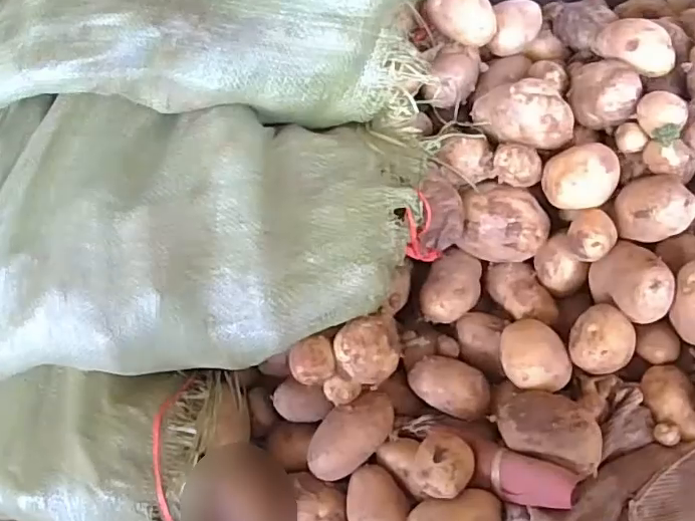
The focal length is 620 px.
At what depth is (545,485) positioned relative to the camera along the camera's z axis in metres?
0.447

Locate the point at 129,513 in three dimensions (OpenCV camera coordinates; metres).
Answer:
(-0.220, 0.220, 0.527)

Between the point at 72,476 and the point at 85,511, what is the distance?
3.6 centimetres

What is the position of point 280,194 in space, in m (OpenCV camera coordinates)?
(-0.062, -0.060, 0.560)

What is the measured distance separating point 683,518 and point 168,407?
0.475 meters

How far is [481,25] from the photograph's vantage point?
60.0cm

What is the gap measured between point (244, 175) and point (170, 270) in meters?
0.102

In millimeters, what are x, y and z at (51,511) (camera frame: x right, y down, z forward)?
(-315, 223, 537)

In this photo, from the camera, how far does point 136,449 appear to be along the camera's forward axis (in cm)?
53.5

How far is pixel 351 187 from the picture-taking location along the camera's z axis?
54.1 cm

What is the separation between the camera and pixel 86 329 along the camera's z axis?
51.3 centimetres

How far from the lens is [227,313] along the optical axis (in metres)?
0.539

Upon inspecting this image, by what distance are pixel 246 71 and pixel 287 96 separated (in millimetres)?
50

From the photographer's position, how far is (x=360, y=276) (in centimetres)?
51.0

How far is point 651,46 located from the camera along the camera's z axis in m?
0.527

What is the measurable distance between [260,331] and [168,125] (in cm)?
22.5

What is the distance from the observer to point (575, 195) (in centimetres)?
52.0
